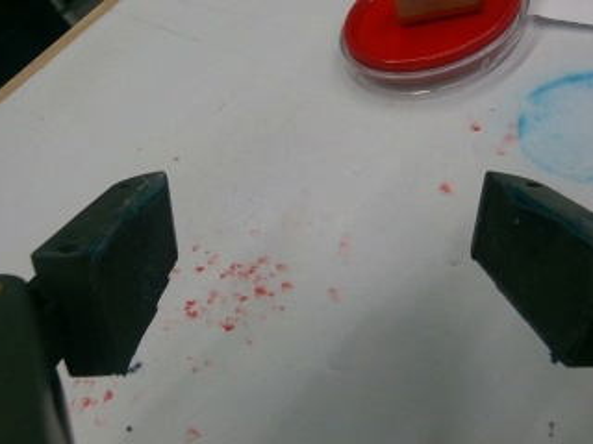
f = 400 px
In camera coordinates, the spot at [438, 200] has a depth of 140 millimeters.
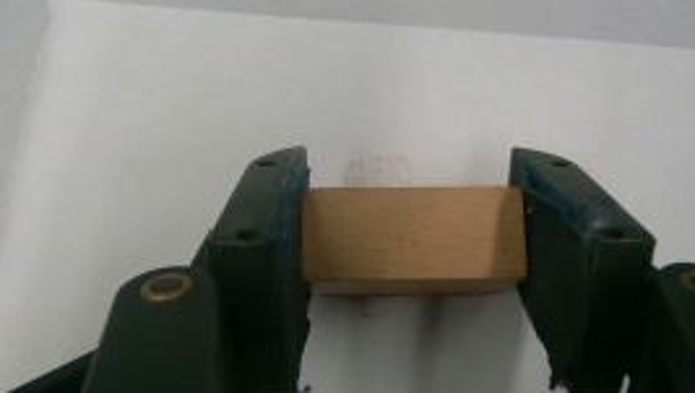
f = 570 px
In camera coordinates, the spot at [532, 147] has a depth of 115 millimeters.
